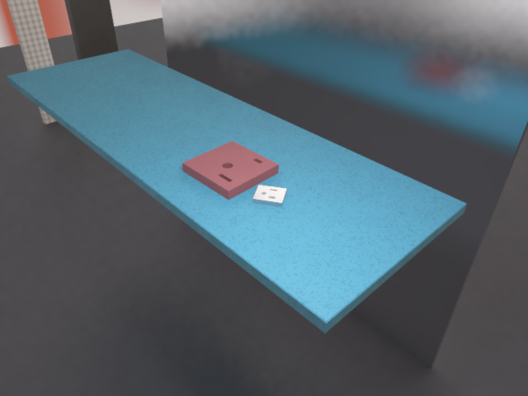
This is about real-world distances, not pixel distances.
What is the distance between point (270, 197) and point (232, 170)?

12.8 cm

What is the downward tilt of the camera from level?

35°

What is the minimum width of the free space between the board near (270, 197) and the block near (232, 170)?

1.7 cm

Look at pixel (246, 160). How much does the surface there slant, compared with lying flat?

0°

